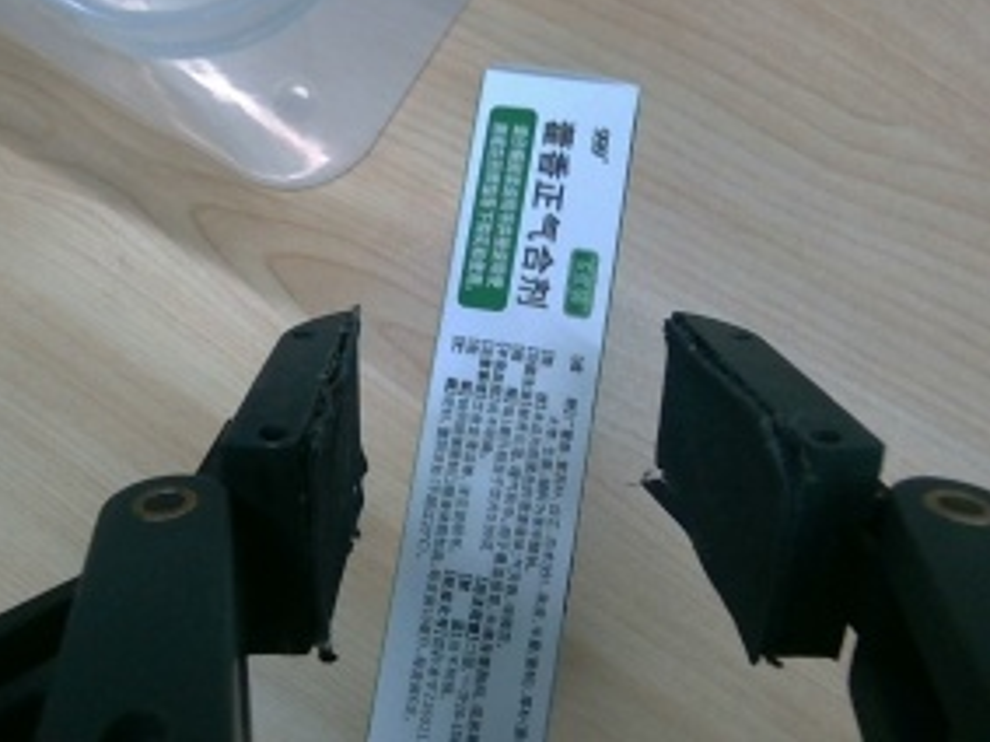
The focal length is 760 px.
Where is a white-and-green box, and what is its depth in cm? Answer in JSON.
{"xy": [515, 411], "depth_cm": 12.1}
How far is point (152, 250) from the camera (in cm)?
22.7
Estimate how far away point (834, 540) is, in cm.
7.1
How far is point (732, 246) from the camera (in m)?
0.22
